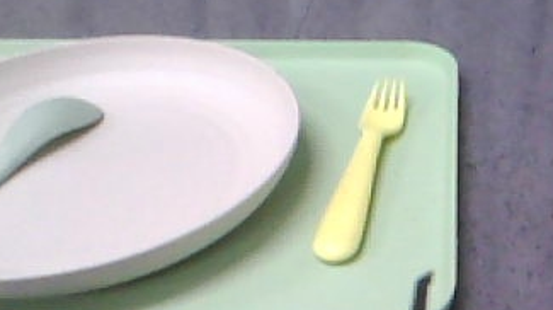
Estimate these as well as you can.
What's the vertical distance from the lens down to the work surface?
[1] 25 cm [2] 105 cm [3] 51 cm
1
